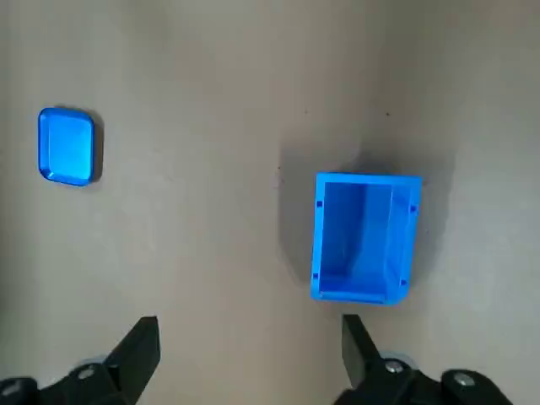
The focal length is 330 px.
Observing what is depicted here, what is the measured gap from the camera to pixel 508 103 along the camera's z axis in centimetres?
39.1

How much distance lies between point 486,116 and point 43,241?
2.213ft

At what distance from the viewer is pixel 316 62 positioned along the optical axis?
41.3 cm

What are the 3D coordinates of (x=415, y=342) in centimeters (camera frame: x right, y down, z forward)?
(21.0, 20.1, 47.2)

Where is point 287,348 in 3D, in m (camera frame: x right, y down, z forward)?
(0.025, 0.225, 0.505)

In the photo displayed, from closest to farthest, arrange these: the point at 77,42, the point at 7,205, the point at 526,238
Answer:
1. the point at 526,238
2. the point at 77,42
3. the point at 7,205

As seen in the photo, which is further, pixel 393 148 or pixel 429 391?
pixel 393 148

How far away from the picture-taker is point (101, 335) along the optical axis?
0.554 m

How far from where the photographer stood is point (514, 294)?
43.7 cm

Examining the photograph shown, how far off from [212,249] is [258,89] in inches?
9.39

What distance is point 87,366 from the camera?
0.100 metres

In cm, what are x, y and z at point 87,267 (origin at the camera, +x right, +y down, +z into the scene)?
(-30.0, 10.3, 53.0)

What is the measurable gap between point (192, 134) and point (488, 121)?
1.253 ft

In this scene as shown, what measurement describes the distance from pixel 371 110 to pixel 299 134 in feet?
0.318

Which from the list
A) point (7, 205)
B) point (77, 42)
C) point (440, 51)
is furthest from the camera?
point (7, 205)

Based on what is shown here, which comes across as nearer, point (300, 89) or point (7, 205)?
point (300, 89)

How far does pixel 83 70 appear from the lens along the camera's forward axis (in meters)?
0.463

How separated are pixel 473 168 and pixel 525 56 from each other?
13.7 centimetres

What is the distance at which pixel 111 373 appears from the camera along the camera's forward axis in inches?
4.13

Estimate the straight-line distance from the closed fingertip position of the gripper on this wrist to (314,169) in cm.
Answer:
31.1

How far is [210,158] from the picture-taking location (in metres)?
0.461

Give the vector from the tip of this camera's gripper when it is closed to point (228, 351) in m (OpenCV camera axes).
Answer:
(-0.060, 0.182, 0.367)

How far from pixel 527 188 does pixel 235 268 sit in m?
0.402

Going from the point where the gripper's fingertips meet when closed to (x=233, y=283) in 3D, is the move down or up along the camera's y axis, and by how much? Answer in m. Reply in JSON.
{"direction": "down", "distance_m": 0.065}

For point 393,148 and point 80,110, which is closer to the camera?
point 393,148

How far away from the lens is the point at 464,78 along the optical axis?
392mm

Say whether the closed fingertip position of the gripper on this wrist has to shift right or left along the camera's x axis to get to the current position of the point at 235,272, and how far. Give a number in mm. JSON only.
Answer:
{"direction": "left", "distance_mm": 44}
